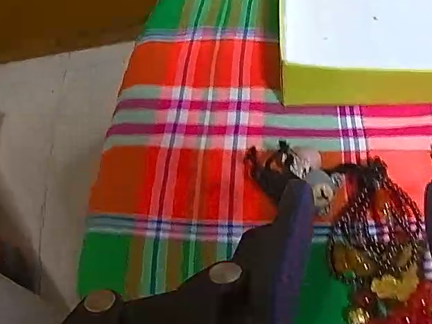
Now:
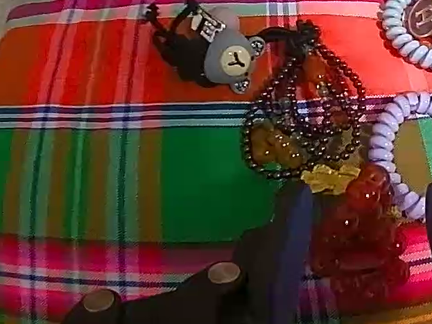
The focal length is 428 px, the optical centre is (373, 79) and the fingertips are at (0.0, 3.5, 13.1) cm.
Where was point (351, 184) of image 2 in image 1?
[411, 294]
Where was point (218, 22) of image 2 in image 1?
[305, 161]
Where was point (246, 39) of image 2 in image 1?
[328, 175]
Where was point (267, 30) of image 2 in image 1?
[342, 165]
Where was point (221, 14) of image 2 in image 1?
[306, 154]
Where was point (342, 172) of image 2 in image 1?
[404, 282]
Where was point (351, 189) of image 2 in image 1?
[411, 297]
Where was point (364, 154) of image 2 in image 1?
[420, 266]
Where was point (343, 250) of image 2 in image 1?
out of view
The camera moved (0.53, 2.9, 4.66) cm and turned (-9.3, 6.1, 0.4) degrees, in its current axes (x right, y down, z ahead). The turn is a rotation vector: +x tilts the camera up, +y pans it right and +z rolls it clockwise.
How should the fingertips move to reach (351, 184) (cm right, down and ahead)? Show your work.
Match in image 1: (411, 294)
Lens distortion: too large to triangulate
Depth ≈ 12.5 cm
Right of the camera = (x − centre x) × depth ÷ focal length = (351 − 373) × 12.5 ÷ 428 = -0.6 cm
Down from the camera = (y − centre y) × depth ÷ focal length = (184 − 79) × 12.5 ÷ 428 = 3.1 cm
Offset = (right, down, depth) − fingertips = (-0.6, 3.1, 12.5) − (0.0, 3.5, 13.1) = (-0.6, -0.4, -0.6) cm
Between the fingers? yes
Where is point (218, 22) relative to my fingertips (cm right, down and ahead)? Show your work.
Match in image 1: (305, 161)
Lens distortion: too large to triangulate
Depth ≈ 15.6 cm
Right of the camera ≈ -5.9 cm
Down from the camera ≈ -2.2 cm
Offset = (right, down, depth) − fingertips = (-5.9, -2.2, 15.6) − (0.0, 3.5, 13.1) = (-5.9, -5.7, 2.5) cm
Between the fingers? no
